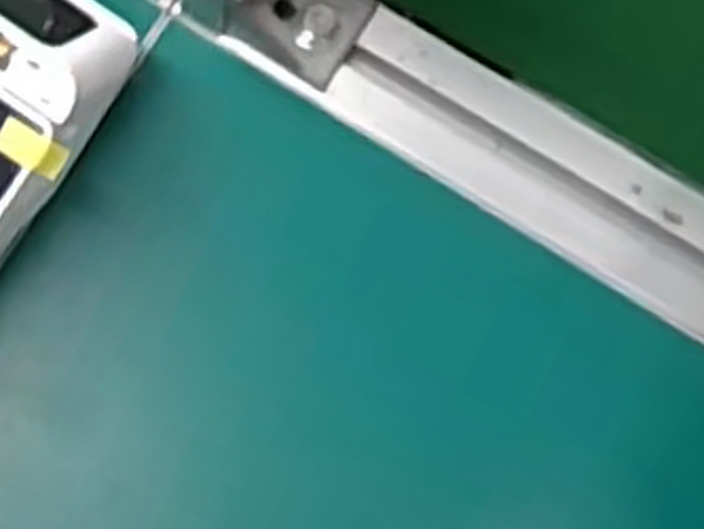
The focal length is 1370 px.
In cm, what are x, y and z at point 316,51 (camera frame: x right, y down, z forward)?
(-1.2, -7.0, 45.3)

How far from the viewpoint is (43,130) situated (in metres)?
0.375

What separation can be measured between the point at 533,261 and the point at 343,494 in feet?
0.314

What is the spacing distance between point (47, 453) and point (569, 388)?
16.6cm

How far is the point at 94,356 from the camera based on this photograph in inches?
16.72

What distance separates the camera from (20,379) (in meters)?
0.422

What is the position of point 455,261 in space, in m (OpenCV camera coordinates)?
(0.032, -0.001, 0.448)

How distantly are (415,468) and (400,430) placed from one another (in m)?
0.013

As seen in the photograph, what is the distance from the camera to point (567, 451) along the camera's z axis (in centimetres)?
45.2

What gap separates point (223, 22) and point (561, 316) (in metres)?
0.144

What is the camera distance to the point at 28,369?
42.2 centimetres

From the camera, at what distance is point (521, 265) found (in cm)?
45.1

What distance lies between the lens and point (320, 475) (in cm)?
44.6

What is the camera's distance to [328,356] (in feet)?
1.458

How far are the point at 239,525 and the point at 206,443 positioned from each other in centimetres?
2.8

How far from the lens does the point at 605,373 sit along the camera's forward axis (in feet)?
1.489

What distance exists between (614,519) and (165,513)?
14.0 cm

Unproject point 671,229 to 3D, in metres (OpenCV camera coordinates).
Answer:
(0.100, -0.012, 0.456)
